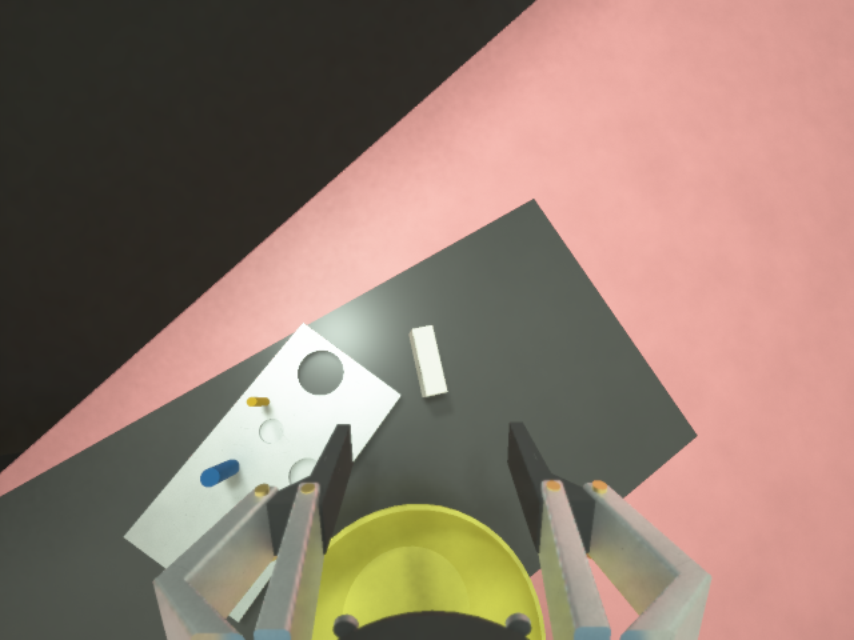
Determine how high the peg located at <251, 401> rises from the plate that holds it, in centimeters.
3.5 cm
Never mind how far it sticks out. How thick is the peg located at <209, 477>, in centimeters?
1.1 cm
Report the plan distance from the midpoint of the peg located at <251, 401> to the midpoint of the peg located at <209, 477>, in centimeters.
4.8 cm
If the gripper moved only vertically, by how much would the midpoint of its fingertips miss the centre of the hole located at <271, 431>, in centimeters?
9.5 cm
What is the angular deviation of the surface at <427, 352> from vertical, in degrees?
90 deg
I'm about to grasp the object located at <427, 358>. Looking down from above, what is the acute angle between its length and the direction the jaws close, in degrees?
78 deg
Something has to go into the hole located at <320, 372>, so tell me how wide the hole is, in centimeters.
3.4 cm
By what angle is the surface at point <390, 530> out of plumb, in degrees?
50 deg
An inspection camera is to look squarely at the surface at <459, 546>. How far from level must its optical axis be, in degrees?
52 deg
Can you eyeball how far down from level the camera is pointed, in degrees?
76 deg
